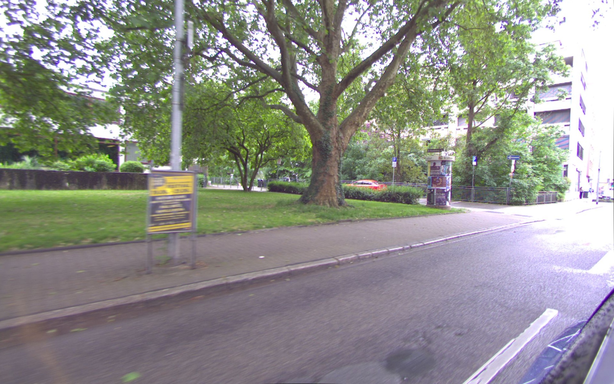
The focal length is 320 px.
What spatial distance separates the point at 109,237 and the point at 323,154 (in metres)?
8.16

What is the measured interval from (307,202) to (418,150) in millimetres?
29176

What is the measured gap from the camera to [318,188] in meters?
12.8

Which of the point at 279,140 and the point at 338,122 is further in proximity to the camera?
the point at 279,140

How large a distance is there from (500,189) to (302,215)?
23286mm

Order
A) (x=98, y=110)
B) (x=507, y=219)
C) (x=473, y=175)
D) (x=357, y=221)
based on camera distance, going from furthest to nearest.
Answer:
(x=473, y=175), (x=507, y=219), (x=98, y=110), (x=357, y=221)

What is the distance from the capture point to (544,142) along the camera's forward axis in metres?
28.8

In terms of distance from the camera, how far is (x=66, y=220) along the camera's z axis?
7.99m

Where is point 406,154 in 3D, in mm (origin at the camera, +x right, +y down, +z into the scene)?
(10406, -3250, 31763)

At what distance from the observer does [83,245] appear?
606cm

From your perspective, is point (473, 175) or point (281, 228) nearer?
point (281, 228)

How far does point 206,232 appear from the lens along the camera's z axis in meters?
7.75

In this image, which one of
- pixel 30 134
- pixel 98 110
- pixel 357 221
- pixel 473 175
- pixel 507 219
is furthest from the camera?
pixel 473 175

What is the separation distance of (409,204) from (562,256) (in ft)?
35.5

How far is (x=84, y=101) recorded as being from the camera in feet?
38.3

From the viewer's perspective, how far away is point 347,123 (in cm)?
1355

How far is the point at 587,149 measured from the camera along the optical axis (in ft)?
161

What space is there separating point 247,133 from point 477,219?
1798 cm

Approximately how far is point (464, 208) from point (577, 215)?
22.0ft

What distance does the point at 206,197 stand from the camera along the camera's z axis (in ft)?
57.0

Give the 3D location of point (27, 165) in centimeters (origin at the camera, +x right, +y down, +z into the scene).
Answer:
(-1782, -143, 2056)

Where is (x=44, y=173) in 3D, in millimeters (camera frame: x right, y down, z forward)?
(-16620, -891, 20440)

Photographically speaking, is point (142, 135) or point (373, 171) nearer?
point (142, 135)
